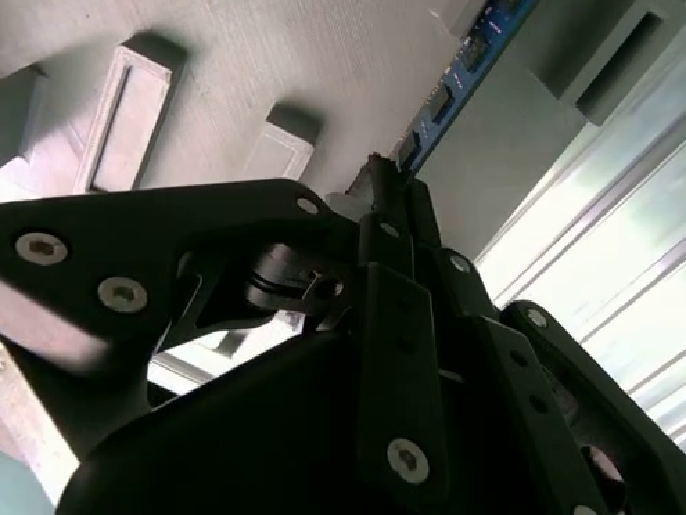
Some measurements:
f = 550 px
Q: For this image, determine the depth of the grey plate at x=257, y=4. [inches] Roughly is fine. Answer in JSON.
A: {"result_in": 6}
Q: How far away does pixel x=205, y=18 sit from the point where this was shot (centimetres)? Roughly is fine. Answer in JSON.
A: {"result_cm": 16}
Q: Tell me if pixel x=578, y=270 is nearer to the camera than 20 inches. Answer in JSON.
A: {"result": true}
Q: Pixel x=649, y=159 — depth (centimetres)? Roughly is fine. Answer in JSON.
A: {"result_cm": 18}
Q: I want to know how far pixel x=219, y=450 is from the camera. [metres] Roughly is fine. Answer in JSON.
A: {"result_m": 0.07}
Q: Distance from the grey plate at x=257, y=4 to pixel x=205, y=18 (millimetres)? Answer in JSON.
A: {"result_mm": 16}
